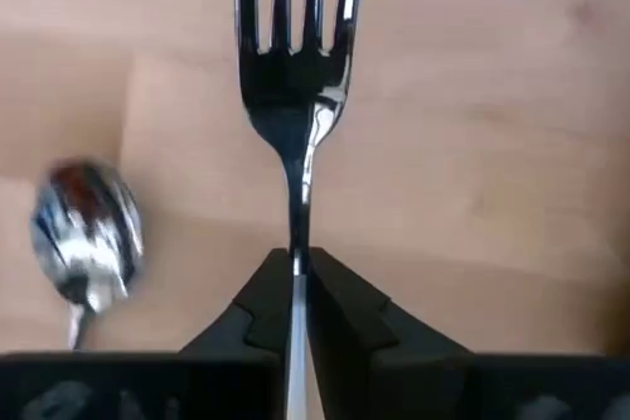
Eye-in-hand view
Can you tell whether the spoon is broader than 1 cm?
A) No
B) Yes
B)
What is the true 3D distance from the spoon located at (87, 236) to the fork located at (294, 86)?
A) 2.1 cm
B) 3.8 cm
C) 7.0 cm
C)
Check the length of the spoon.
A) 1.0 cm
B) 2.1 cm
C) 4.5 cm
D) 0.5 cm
C)
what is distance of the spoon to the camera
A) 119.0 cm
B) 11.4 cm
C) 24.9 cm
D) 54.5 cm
B)
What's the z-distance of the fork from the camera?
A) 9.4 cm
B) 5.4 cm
A)
